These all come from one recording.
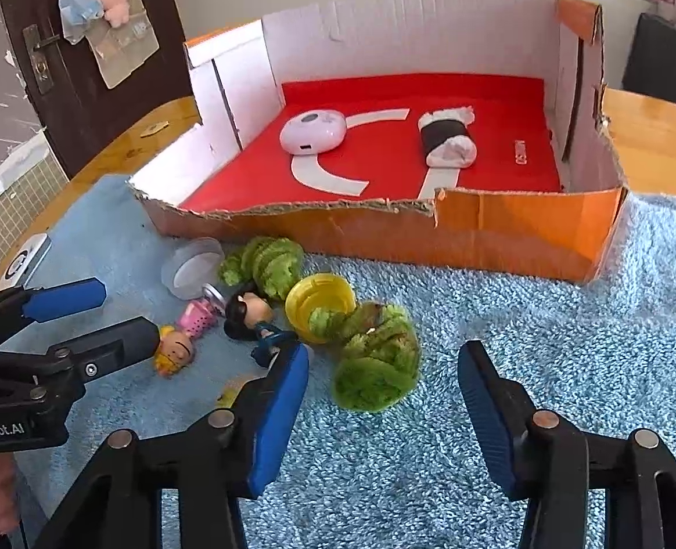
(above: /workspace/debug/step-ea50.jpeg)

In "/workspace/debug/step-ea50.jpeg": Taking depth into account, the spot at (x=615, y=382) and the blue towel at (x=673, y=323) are 4.6 cm apart.
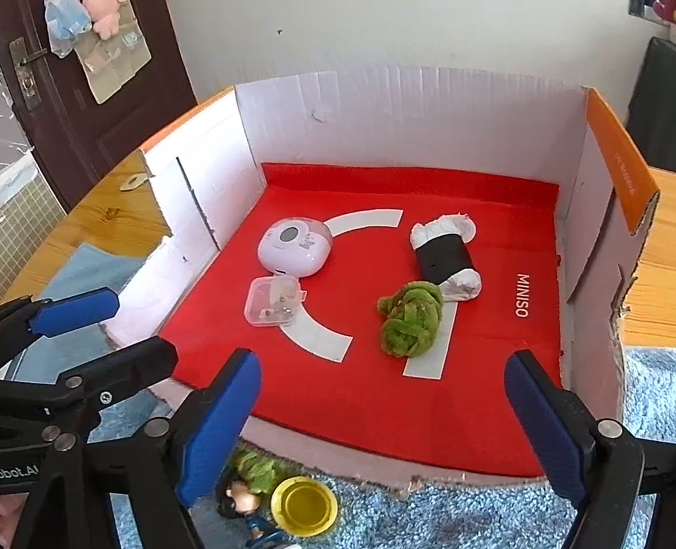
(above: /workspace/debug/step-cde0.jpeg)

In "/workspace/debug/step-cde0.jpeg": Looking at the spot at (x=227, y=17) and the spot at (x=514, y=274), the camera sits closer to the spot at (x=514, y=274).
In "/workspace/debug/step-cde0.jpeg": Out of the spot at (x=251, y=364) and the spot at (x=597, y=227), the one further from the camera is the spot at (x=597, y=227).
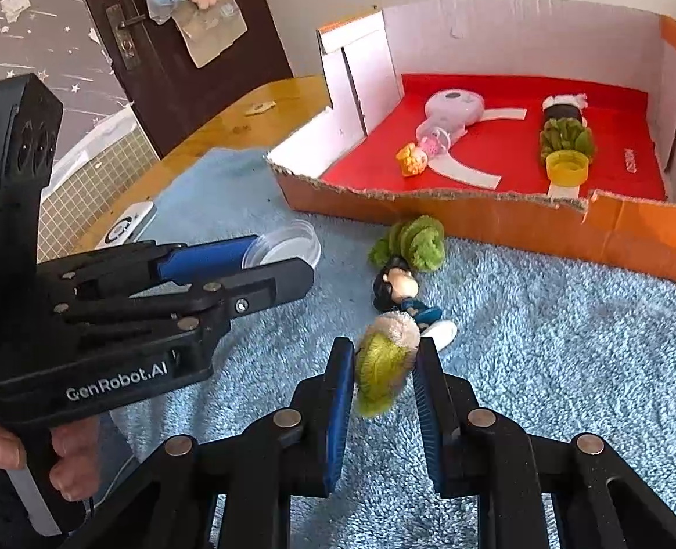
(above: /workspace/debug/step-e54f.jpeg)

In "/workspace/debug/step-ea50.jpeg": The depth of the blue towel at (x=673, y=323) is 10.7 cm.
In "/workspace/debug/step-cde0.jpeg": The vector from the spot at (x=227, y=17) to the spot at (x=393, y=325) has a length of 148.6 cm.
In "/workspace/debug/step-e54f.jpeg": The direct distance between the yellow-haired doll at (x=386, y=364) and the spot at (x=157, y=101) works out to 134.8 cm.
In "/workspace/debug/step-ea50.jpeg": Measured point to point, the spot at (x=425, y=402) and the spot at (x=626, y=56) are 140.1 cm apart.
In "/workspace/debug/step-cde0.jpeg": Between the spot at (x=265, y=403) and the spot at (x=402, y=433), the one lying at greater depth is the spot at (x=265, y=403).
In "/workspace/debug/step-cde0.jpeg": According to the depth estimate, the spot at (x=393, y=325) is 18.2 cm from the camera.
